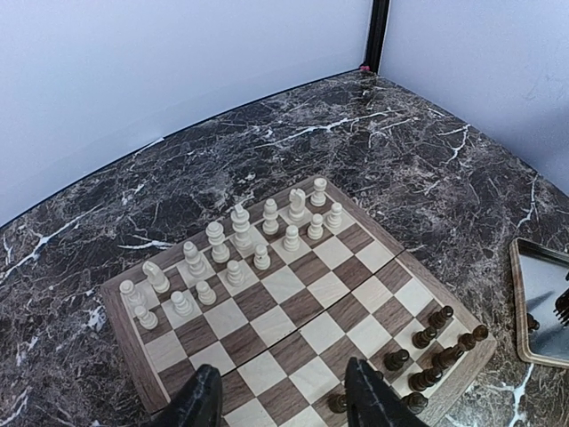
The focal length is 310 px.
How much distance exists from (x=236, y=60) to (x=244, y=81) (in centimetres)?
4.9

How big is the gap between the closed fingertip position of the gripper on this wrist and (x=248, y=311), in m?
0.171

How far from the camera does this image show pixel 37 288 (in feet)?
0.945

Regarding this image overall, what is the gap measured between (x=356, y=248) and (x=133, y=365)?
0.238 meters

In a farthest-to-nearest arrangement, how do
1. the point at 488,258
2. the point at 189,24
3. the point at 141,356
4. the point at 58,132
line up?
the point at 189,24 > the point at 58,132 > the point at 488,258 > the point at 141,356

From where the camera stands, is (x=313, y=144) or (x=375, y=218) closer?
(x=375, y=218)

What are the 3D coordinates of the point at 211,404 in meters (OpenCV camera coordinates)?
(-0.020, 0.056, 0.077)

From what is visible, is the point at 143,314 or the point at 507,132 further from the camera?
the point at 507,132

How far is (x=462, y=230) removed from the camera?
0.346m

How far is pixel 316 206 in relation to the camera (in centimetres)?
34.0

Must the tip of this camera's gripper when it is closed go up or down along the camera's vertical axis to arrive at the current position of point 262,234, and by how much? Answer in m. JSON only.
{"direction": "up", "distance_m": 0.034}

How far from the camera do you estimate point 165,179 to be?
40.9 cm

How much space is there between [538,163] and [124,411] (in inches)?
31.39

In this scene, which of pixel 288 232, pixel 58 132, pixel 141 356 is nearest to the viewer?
pixel 141 356

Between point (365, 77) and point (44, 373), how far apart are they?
2.547 ft

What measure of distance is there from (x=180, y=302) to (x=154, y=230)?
139mm

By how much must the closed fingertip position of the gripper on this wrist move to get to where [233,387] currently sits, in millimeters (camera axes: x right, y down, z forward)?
(-37, 83, 122)

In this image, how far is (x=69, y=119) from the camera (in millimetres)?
370

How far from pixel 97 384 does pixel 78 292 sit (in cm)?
11.2

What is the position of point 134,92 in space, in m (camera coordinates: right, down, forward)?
(-0.224, -0.191, 0.419)

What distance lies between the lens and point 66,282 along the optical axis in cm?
29.7

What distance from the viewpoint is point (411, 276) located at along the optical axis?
0.912 feet

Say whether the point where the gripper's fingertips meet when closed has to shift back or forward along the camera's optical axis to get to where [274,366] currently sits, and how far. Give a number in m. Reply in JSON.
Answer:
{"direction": "forward", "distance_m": 0.134}

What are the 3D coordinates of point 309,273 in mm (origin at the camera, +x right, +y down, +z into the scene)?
(31, 55, 284)

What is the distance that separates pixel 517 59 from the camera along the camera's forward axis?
41.8cm

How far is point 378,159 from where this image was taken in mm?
436
